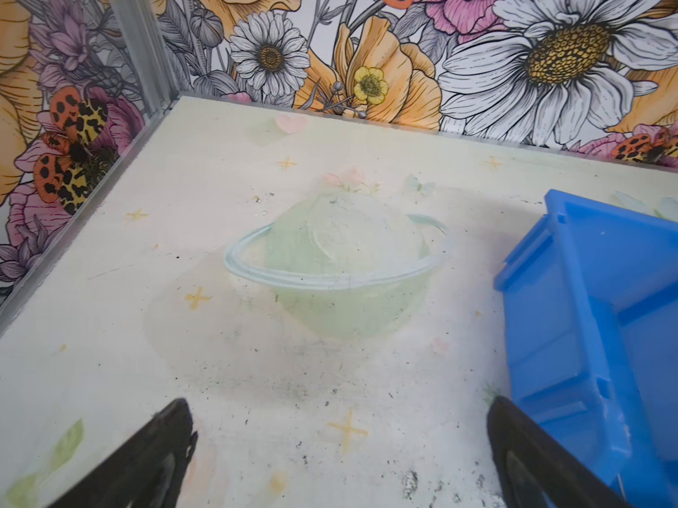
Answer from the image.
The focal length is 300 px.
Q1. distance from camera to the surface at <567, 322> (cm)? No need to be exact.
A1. 22 centimetres

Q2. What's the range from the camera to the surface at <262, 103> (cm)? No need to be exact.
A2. 55 centimetres

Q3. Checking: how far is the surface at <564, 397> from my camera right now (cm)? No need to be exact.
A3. 21 centimetres

